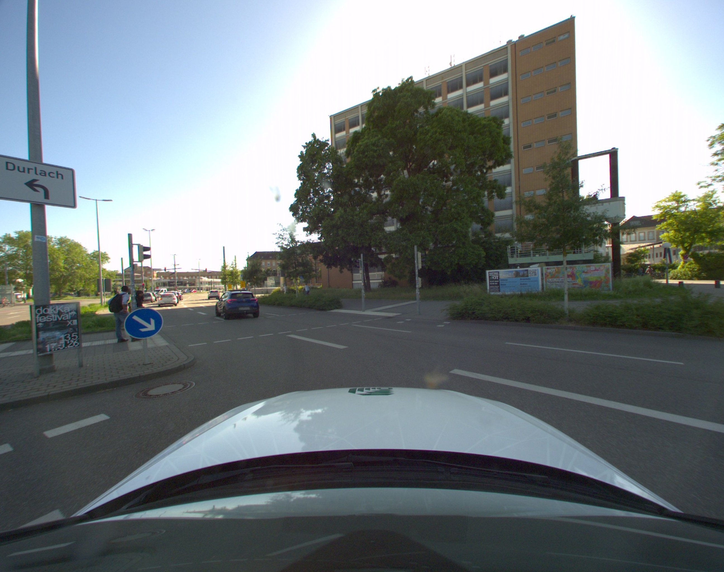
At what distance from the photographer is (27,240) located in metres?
76.1

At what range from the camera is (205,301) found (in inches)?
1624

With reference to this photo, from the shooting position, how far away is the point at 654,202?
34135 mm

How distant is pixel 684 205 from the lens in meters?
32.6

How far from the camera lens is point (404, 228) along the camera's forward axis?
23347 mm

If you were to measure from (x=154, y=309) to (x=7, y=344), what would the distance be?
8.50 meters

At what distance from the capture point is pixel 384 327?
10397mm

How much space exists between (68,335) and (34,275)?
104563 mm

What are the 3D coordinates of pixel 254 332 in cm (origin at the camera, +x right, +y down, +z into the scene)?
(-406, 172, 974)

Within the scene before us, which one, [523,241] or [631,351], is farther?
[523,241]

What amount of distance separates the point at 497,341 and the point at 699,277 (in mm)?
40061

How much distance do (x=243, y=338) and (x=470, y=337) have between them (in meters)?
7.06

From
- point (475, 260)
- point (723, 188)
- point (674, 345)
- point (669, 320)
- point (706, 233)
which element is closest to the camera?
point (674, 345)

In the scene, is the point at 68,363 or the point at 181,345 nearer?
the point at 68,363

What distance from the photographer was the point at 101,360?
580cm

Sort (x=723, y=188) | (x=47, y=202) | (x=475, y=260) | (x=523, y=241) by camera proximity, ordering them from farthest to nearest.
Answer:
(x=723, y=188), (x=475, y=260), (x=523, y=241), (x=47, y=202)

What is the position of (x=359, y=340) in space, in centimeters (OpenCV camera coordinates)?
(-22, 160, 783)

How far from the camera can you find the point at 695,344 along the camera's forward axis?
20.5 feet

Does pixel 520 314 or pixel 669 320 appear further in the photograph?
pixel 520 314

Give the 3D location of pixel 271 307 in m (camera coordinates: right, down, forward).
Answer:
(-8.54, 2.04, 24.29)

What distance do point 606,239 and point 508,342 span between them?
17.2 feet

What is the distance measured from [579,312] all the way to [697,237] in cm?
4165

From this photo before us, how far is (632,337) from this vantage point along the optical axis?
7229 mm
